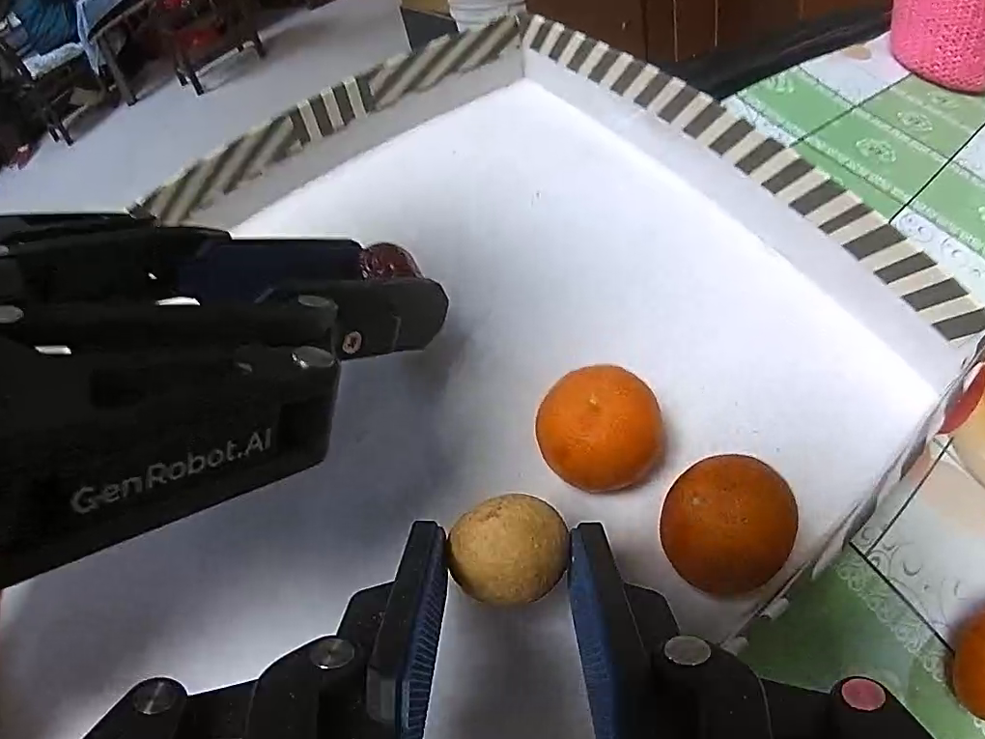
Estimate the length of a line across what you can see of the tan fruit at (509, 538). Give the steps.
Physical span: about 2.2 cm
Endpoints: (509, 495), (509, 605)
Span in pixels = 605 - 495 = 110 px
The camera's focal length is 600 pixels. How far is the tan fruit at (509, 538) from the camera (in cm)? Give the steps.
Distance from the camera = focal length * physical span / span in pixels = 600 * 2.2 / 110 = 12.0 cm
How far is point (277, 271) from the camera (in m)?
0.15
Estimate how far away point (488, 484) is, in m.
0.15
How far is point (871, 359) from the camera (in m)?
0.16
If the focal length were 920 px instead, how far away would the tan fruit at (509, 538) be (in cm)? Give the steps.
Distance from the camera = focal length * physical span / span in pixels = 920 * 2.2 / 110 = 18.4 cm
